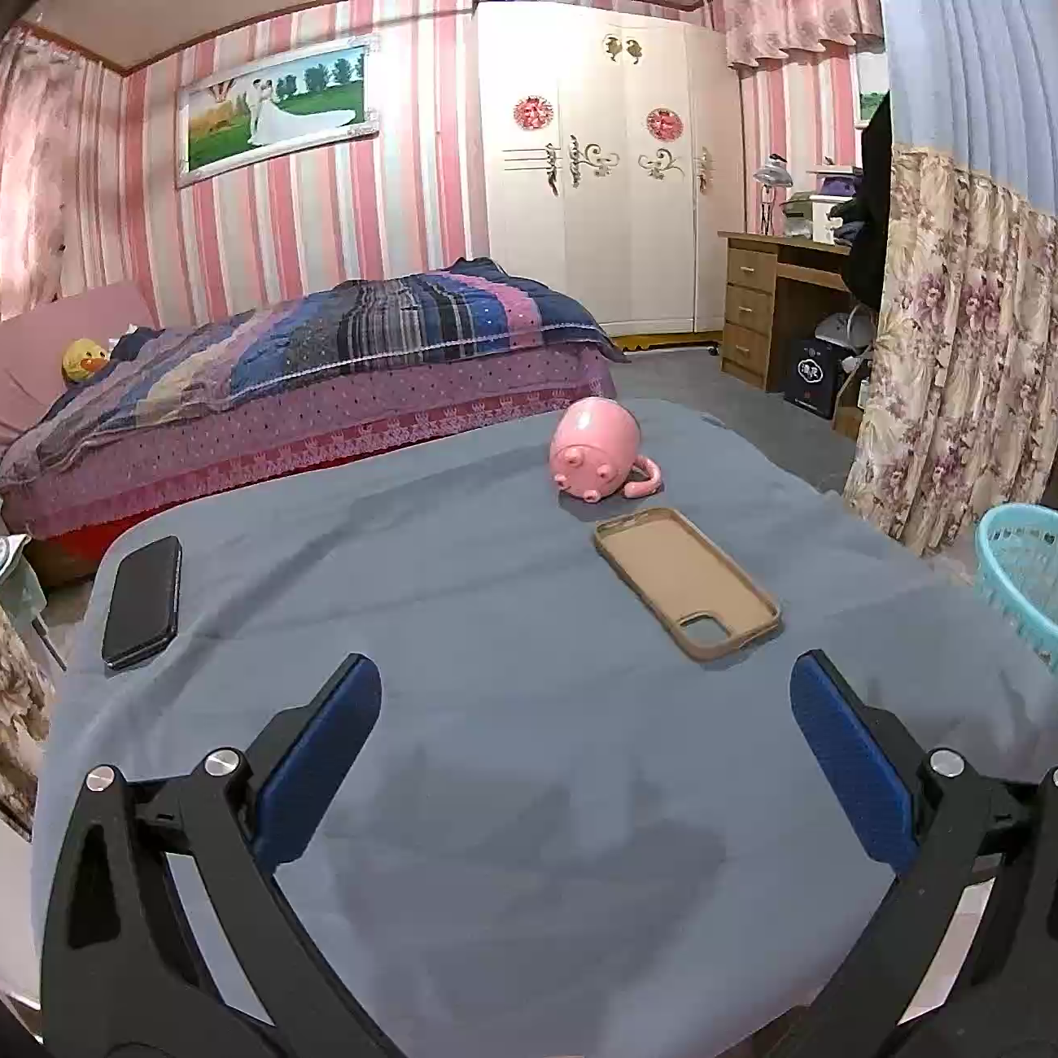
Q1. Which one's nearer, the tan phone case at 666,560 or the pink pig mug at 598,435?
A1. the tan phone case

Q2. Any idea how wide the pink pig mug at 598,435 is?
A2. 8.6 cm

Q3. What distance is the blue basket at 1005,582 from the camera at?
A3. 30.2 cm

